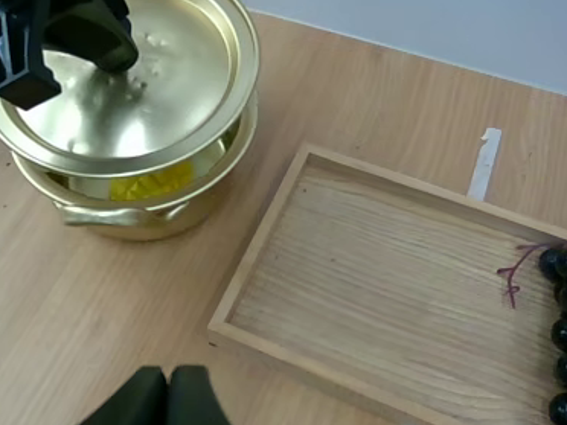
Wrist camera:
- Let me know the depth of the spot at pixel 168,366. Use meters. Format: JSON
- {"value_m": 0.367}
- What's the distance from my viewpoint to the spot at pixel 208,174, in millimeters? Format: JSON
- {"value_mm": 362}
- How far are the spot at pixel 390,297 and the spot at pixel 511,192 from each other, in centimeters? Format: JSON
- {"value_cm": 13.4}
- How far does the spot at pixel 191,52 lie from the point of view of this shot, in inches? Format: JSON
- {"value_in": 14.5}
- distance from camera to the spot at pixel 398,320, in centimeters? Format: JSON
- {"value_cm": 38.1}
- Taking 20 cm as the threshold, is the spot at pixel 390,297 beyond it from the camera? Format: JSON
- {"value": true}
